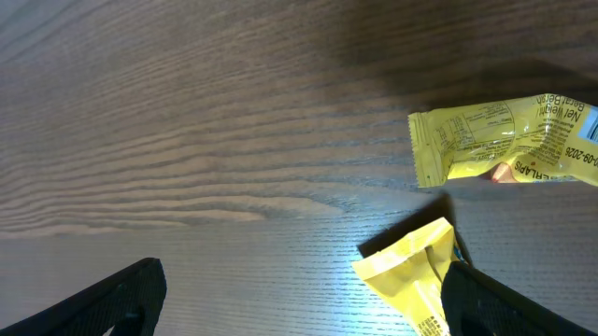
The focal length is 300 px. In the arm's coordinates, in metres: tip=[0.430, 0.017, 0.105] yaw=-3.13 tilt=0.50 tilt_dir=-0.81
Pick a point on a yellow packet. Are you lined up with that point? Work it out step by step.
Yellow packet: at (533, 133)
Spot straight below the gripper: (359, 203)
Offset right in the picture ≈ 0.086 m
Offset up in the picture ≈ 0.046 m
Picture right, in the arm's axes = (cos(yaw), sin(yaw)) = (cos(-3.13), sin(-3.13)) = (-1.000, -0.012)
Picture up, in the arm's axes = (-sin(yaw), cos(yaw)) = (0.012, -1.000)
Move = offset right · picture right + offset up · picture up = 0.086 · (-1.000, -0.012) + 0.046 · (0.012, -1.000) = (-0.085, -0.047) m
New position = tip + move = (0.430, 0.017) + (-0.085, -0.047) = (0.345, -0.030) m
Distance to move = √((-0.085)² + (-0.047)²) = 0.097 m
Lined up (within 0.02 m)? 0.097 ≥ 0.02, so no
